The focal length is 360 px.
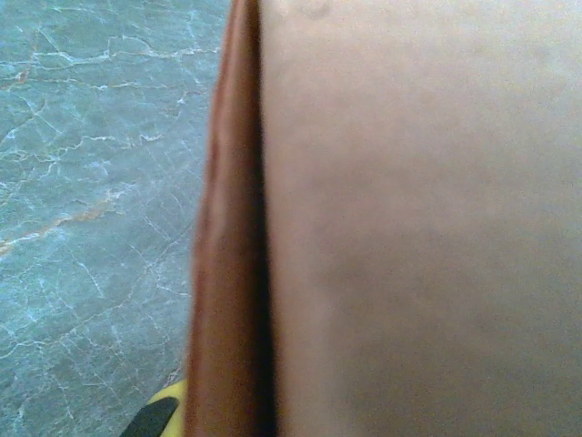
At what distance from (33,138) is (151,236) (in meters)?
0.083

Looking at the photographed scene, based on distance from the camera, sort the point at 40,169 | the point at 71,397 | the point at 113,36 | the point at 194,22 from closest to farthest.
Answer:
the point at 71,397, the point at 40,169, the point at 113,36, the point at 194,22

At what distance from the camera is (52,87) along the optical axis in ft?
0.694

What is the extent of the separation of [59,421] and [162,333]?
5.9cm

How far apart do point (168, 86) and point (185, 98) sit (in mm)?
14

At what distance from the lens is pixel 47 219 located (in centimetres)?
18.8

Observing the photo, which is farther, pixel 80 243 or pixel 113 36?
pixel 113 36

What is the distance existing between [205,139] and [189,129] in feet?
0.045

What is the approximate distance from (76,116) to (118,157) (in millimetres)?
34

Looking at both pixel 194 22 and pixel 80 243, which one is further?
pixel 194 22

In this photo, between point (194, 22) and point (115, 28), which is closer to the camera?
point (115, 28)

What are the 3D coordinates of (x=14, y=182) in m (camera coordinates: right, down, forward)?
(-0.142, -0.019, 0.184)

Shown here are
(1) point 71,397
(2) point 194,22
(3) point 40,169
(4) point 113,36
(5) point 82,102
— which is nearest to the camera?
(1) point 71,397

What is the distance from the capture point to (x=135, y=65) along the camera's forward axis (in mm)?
251

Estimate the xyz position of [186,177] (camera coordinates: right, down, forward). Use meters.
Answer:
(-0.069, -0.029, 0.247)

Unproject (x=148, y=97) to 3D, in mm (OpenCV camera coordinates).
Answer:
(-96, -85, 249)

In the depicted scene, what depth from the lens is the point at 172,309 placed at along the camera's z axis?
0.694 ft

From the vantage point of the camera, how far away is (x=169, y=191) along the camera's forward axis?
0.235 meters

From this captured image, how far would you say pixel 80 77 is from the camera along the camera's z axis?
22.4cm

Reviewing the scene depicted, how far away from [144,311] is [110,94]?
142mm

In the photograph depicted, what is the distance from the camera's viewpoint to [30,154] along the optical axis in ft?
0.633

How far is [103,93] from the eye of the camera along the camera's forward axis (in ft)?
0.755

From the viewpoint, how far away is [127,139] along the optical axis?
230 millimetres
